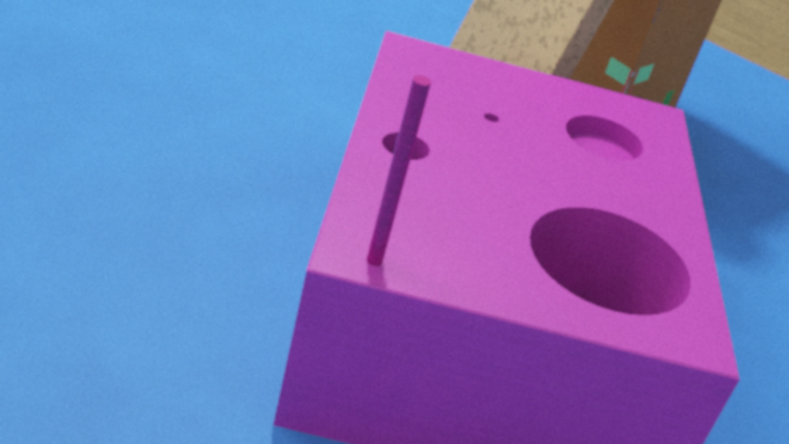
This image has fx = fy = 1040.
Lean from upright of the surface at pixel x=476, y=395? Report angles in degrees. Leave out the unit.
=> 0
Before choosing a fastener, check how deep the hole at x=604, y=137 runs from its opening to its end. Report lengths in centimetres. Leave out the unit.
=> 0.7
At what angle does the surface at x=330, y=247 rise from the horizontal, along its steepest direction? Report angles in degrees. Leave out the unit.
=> 0
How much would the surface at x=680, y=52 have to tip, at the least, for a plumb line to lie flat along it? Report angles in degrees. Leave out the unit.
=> 0
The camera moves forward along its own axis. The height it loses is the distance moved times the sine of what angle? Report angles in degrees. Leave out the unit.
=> 35
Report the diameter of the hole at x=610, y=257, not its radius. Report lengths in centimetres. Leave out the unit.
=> 4.6
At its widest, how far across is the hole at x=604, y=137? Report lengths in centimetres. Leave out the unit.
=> 2.7
